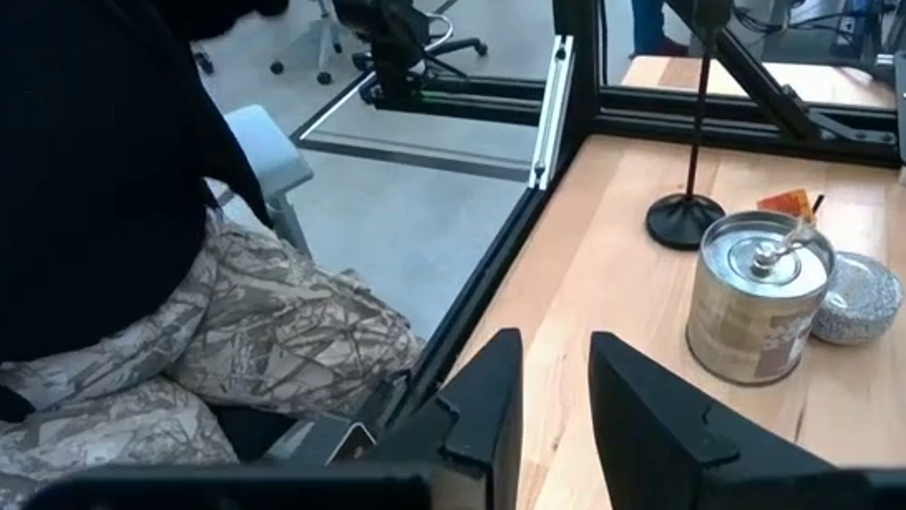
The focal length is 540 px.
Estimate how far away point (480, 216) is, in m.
1.849
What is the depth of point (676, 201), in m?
0.477
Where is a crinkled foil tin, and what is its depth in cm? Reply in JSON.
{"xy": [853, 296], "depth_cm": 34.5}
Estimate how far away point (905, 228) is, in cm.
43.2
